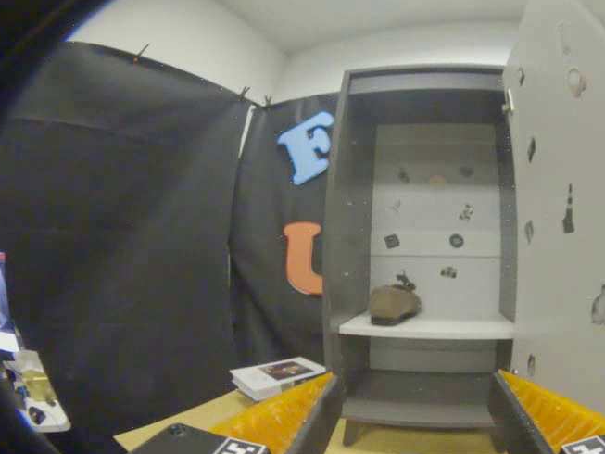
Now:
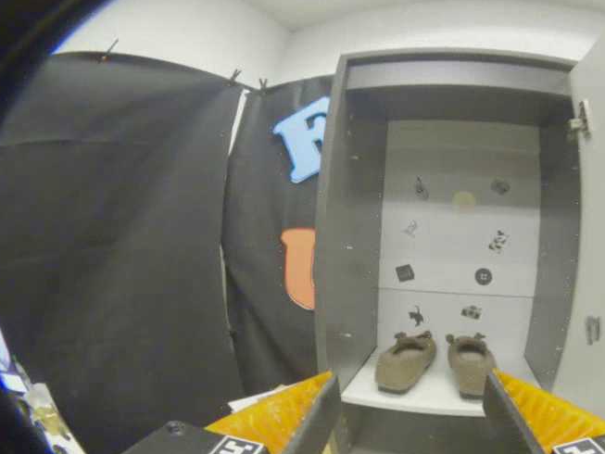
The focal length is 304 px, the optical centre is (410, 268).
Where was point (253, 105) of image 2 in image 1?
[259, 119]
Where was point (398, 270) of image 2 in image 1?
[387, 239]
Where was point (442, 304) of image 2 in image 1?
[424, 266]
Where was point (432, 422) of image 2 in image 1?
[423, 378]
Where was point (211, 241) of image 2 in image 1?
[219, 234]
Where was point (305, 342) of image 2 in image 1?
[303, 324]
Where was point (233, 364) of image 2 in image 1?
[233, 350]
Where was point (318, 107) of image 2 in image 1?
[317, 120]
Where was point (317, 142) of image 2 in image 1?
[316, 149]
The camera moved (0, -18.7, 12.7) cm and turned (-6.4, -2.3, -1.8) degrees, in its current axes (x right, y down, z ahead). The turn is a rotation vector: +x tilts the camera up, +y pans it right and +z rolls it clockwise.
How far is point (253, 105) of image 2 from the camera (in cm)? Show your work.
Same point in image 1: (259, 119)
Lens distortion: too large to triangulate
Depth by eye ≈ 96.0 cm
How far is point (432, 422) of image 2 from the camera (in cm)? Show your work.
Same point in image 1: (423, 378)
Lens distortion: too large to triangulate
Depth by eye ≈ 67.2 cm
